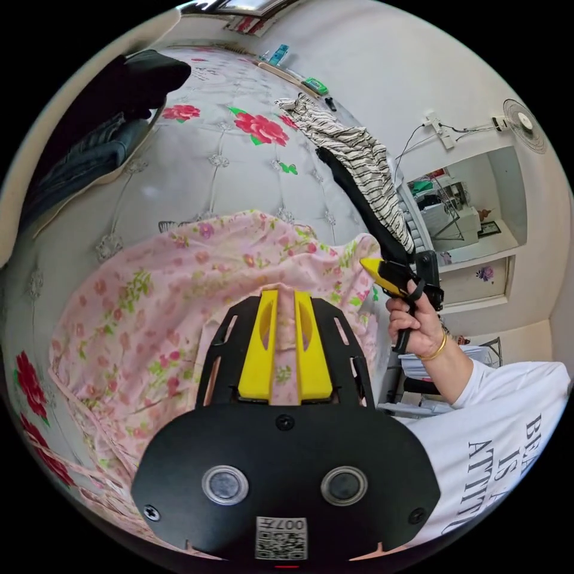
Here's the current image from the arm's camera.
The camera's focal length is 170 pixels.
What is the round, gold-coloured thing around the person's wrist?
It is a bracelet.
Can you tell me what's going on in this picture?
A person in a white shirt holds a black and yellow gripper beside a pink floral cloth spread on a bed, with other clothes lying nearby.
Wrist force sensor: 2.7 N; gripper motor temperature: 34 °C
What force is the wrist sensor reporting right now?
2.7 N
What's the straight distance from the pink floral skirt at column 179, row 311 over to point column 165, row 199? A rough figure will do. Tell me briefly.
Estimated: 5 inches.
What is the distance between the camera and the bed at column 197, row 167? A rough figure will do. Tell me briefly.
The bed at column 197, row 167 sits about 7 inches away.
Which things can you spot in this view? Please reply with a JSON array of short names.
["pink floral cloth", "bedding with red flowers", "striped garment", "dark folded clothes", "fan", "mirror", "hand-held gripper", "person's hand", "bracelet", "white shirt with lettering"]
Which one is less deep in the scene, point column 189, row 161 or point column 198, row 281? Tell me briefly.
That would be point column 198, row 281.
